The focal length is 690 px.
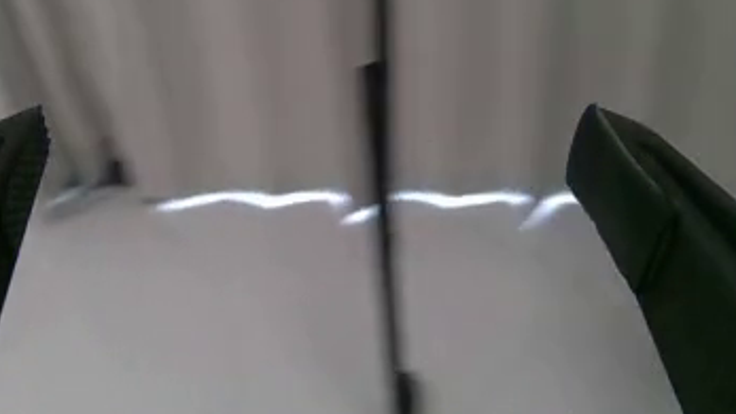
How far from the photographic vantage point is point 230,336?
1392mm

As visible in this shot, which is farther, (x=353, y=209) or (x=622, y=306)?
(x=353, y=209)

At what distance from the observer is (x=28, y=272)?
5.020ft

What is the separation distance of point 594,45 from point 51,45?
1200mm

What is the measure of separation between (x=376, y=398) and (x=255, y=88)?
2.420 ft

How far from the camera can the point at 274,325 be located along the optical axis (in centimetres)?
140.8

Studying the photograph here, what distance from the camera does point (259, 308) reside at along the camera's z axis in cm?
144.2

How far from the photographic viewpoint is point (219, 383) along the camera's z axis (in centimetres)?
130.6

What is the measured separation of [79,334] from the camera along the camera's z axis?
1402mm

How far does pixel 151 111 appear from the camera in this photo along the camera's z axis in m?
1.579

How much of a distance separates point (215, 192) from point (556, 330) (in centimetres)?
87.3

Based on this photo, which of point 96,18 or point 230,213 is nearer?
point 96,18

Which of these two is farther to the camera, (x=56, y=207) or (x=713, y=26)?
(x=56, y=207)

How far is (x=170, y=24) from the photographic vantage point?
1.469 metres

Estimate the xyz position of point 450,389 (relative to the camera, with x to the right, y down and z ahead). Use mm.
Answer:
(141, 327, 1301)

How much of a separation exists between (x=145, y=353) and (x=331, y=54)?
2.452ft

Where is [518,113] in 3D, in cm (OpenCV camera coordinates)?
(32.8, -20.9, 158.5)

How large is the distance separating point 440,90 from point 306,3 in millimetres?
358

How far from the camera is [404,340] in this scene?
137.5cm

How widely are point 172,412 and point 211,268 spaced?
36.4cm

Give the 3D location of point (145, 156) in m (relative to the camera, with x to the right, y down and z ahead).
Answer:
(-0.558, -0.124, 1.658)
